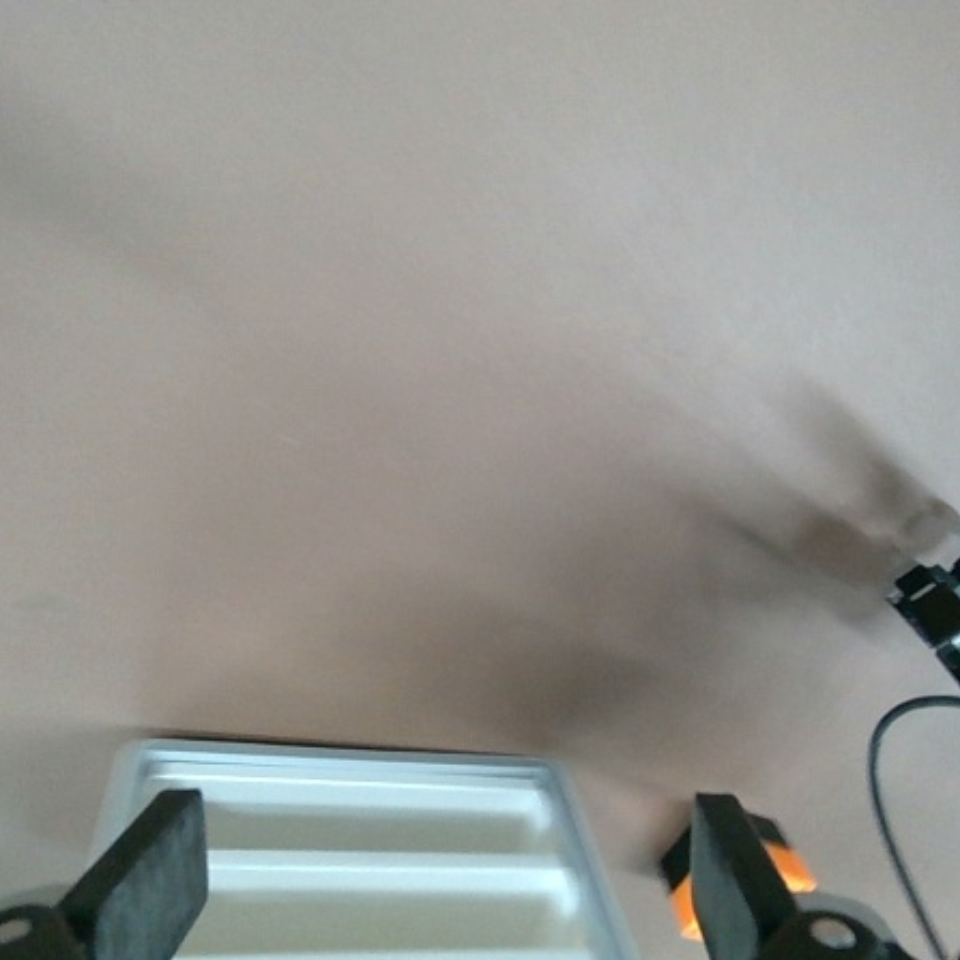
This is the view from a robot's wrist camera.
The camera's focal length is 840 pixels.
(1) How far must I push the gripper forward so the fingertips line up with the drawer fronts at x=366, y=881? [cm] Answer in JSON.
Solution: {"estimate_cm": 31}
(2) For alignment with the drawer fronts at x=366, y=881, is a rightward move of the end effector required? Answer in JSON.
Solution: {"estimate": false}
